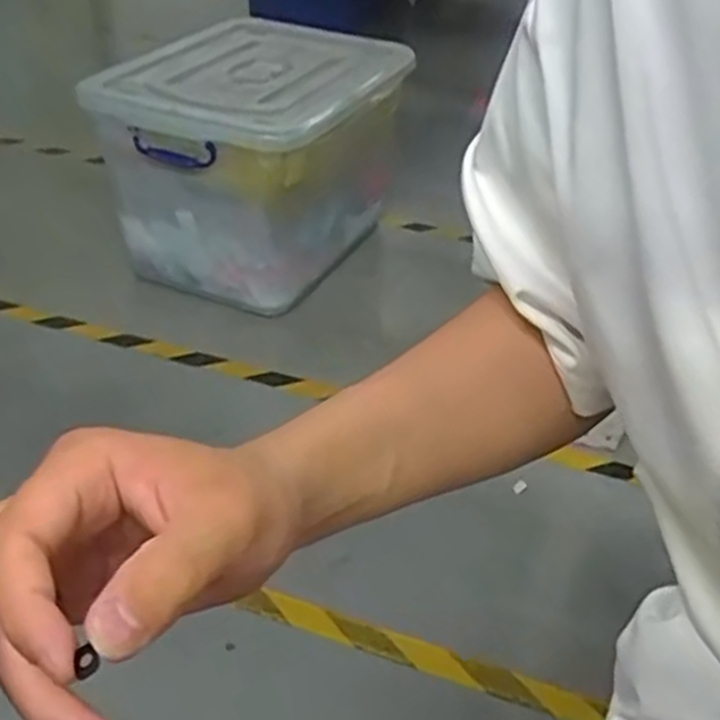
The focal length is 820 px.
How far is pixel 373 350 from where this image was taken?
2.038m

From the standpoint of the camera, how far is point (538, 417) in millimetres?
412

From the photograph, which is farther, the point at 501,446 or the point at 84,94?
the point at 84,94

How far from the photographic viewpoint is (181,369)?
1610 millimetres

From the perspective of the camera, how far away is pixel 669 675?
363 mm

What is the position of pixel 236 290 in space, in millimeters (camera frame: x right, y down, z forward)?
(-253, -143, 1696)

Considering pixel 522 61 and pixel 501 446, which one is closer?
pixel 522 61

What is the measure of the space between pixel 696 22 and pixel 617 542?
1.141 metres

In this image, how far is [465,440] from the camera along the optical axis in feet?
1.278

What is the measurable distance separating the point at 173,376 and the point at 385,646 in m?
0.731

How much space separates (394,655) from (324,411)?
0.831m

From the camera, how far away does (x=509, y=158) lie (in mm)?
379

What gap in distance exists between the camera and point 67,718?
234 mm

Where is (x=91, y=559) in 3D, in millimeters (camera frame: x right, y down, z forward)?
(-92, 68, 280)

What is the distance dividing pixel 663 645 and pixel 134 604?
0.261m

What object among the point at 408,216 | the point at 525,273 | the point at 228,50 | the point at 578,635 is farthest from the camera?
the point at 408,216

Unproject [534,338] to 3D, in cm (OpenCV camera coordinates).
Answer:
(8.6, -1.0, 40.6)

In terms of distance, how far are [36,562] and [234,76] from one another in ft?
5.289

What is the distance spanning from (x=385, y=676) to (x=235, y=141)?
0.941 meters

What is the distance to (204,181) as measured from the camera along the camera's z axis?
1554mm

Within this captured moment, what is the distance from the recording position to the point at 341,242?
6.129 ft

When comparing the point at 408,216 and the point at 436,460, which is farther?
the point at 408,216

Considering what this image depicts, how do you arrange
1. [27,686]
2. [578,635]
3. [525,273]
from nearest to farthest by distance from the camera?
[27,686], [525,273], [578,635]
